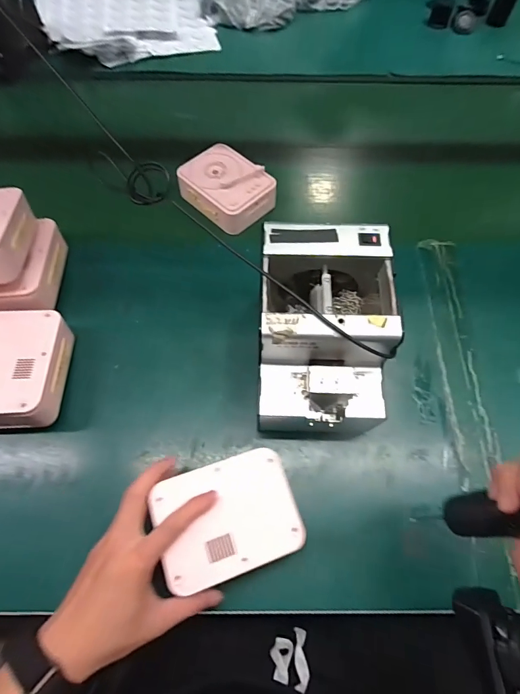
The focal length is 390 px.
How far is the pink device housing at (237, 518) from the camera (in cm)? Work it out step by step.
Opposite edges: (161, 566), (301, 516)
Actual span ≈ 13.8 cm
Span in the image = √((301 − 161)² + (566 − 516)²) = 149 px
Depth = focal length × actual span / span in the image = 390 × 13.8 / 149 = 36.1 cm
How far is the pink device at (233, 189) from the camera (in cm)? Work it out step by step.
Opposite edges: (190, 160), (263, 218)
Actual span ≈ 13.8 cm
Span in the image = √((263 − 190)² + (218 − 160)²) = 93 px
Depth = focal length × actual span / span in the image = 390 × 13.8 / 93 = 57.9 cm
